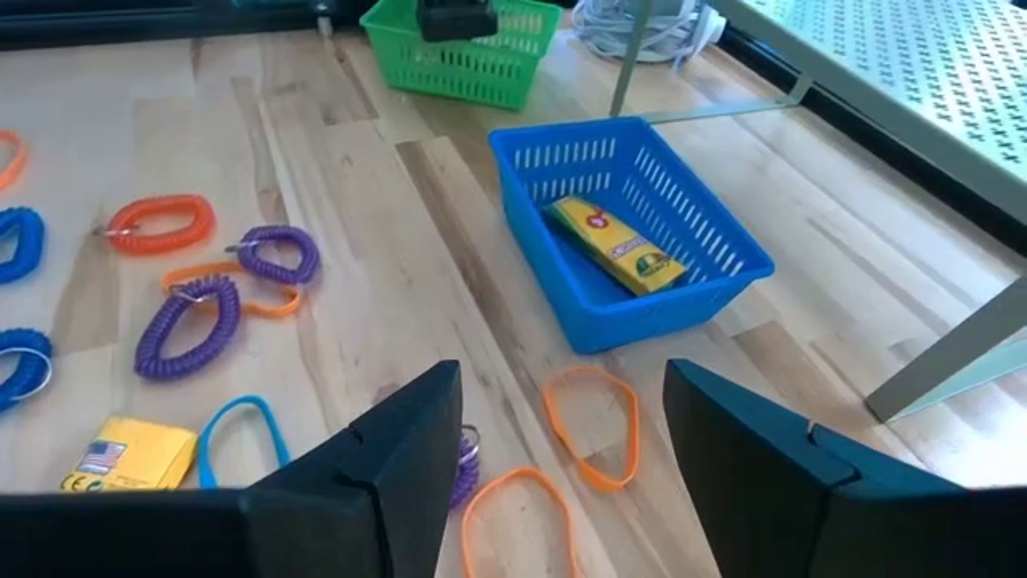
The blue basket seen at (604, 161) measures 11.5 centimeters across.
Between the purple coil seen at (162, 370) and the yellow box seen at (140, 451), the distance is 4.5 centimeters.
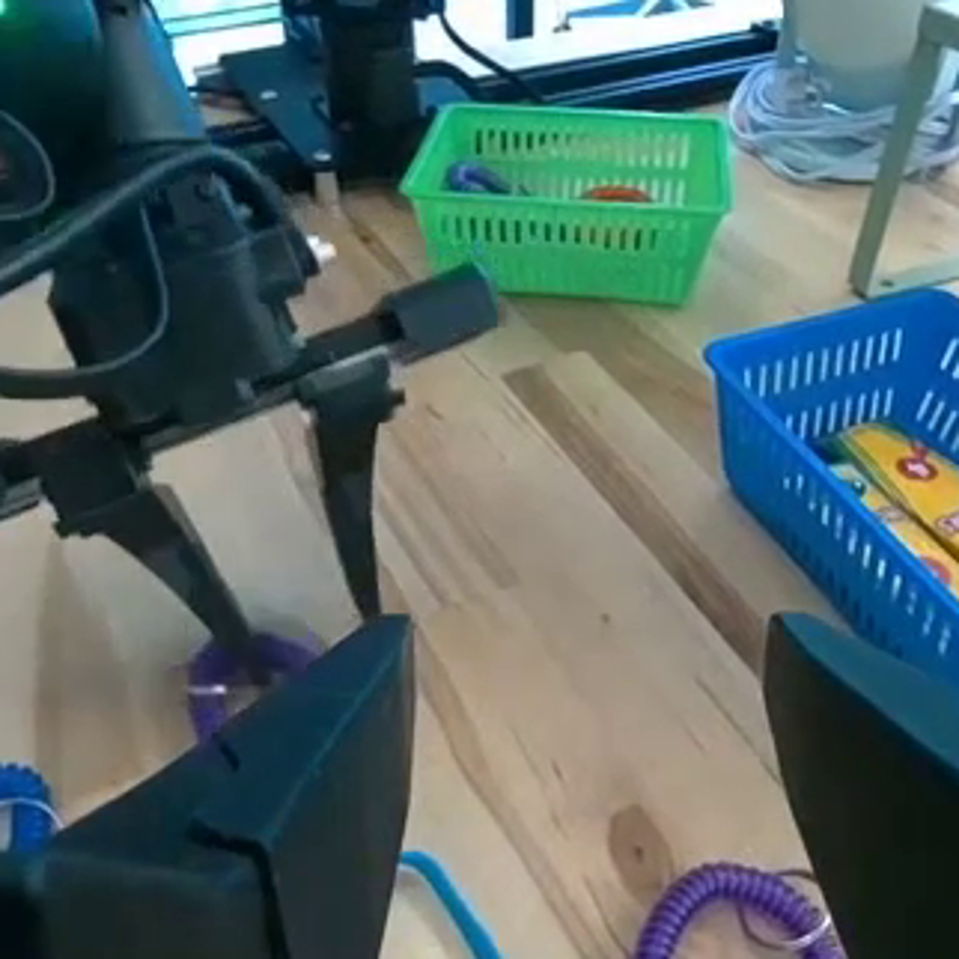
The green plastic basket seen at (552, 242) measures 14.8 centimeters across.
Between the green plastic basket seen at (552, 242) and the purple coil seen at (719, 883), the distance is 30.2 centimeters.
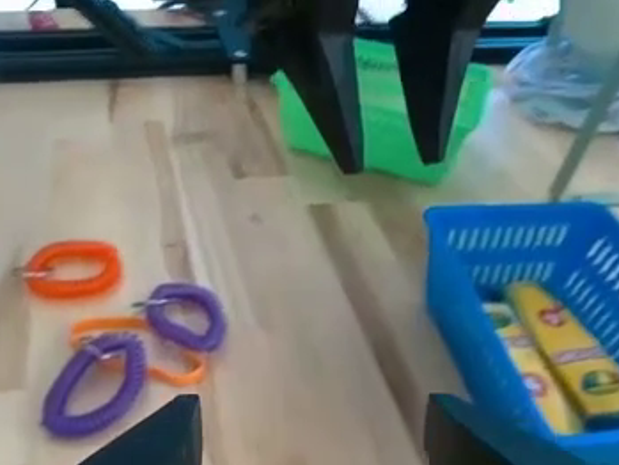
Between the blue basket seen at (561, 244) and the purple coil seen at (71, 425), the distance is 29.5 centimeters.
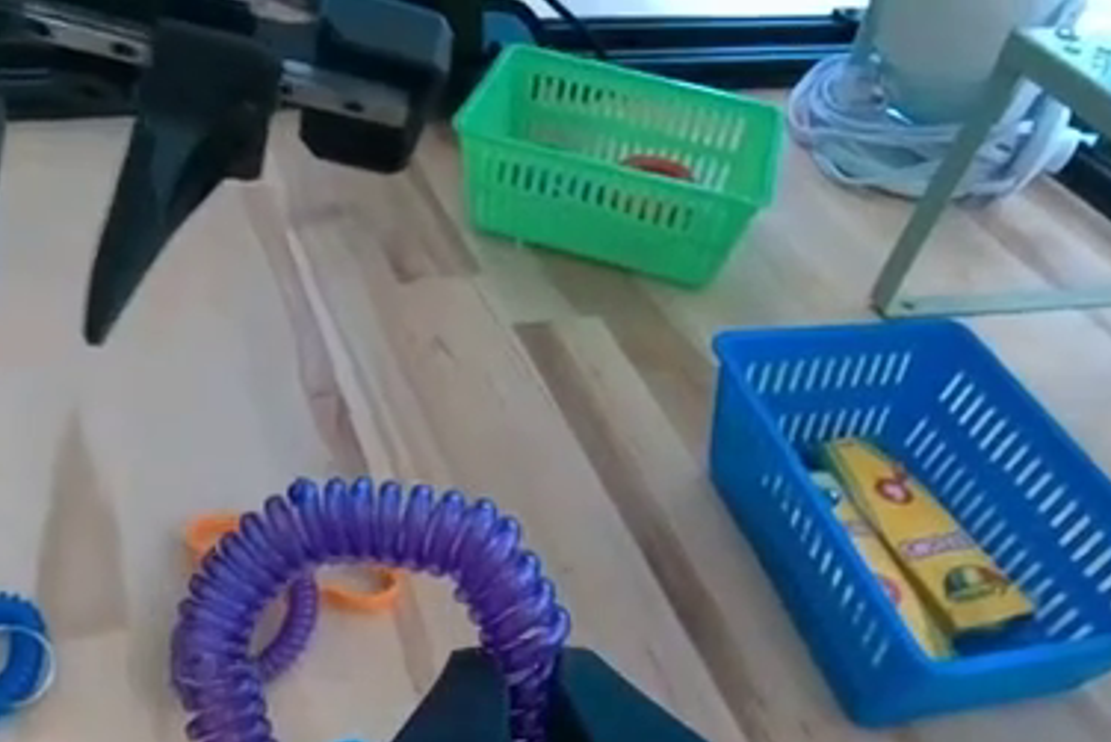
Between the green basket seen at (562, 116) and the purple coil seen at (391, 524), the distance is 48.7 centimeters.
